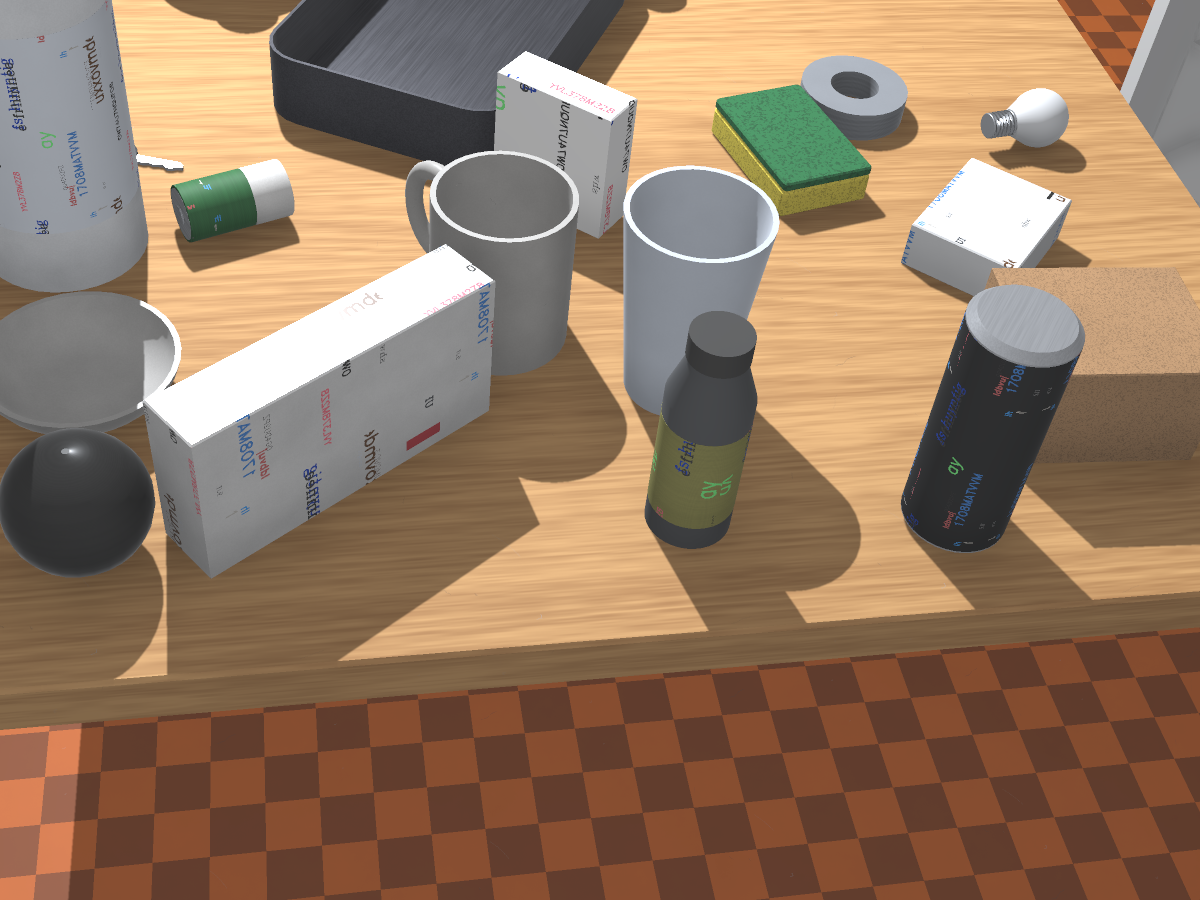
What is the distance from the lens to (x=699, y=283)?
725mm

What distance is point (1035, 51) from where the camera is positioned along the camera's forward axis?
1.092 metres

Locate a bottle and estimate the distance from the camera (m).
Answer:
[703, 433], 0.686 m

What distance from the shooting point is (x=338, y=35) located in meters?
1.021

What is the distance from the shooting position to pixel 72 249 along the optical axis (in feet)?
2.663

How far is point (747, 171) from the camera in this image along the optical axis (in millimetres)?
953

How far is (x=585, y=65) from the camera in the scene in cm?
102.8

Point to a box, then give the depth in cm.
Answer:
[569,132], 86.3 cm

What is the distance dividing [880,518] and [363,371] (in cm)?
26.7

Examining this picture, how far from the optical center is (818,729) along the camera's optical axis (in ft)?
4.766

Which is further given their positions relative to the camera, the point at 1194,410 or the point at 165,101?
the point at 165,101

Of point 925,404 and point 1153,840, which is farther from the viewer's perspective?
point 1153,840

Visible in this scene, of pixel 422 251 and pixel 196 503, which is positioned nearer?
pixel 196 503

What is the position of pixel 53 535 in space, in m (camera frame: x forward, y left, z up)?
(0.656, 0.233, -0.036)

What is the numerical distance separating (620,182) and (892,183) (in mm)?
188

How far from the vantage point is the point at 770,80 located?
103.5 centimetres

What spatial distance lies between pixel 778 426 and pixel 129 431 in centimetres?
33.1

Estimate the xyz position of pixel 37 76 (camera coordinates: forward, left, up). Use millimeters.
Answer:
(735, 269, 179)

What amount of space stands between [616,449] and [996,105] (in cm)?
43.1
